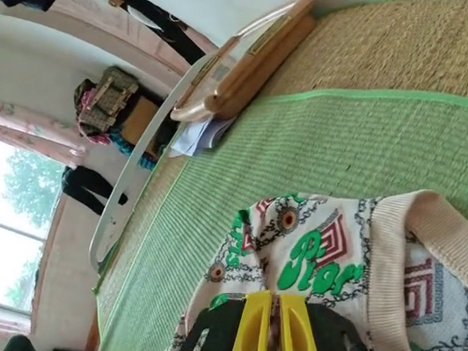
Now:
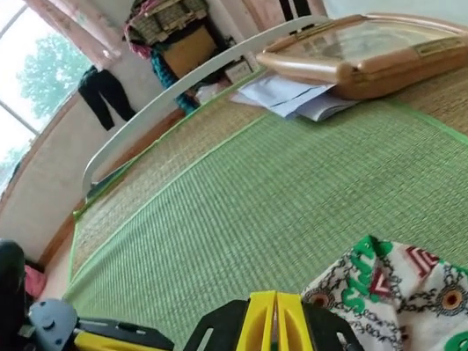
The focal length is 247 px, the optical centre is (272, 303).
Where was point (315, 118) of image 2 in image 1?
[210, 145]
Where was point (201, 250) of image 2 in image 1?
[166, 273]
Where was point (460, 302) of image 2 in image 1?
[295, 217]
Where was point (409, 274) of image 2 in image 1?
[256, 220]
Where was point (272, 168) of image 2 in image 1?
[193, 197]
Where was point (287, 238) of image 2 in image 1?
[204, 239]
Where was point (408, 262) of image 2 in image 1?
[256, 213]
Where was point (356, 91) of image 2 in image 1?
[229, 109]
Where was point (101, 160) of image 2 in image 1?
[99, 240]
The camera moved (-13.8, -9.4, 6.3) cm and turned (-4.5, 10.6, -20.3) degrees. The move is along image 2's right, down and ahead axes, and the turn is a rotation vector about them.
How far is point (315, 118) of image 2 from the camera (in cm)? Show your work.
Same point in image 1: (210, 145)
Lens distortion: too large to triangulate
Depth: about 30.4 cm
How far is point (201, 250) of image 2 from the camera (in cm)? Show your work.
Same point in image 1: (166, 273)
Lens distortion: too large to triangulate
Depth: about 31.7 cm
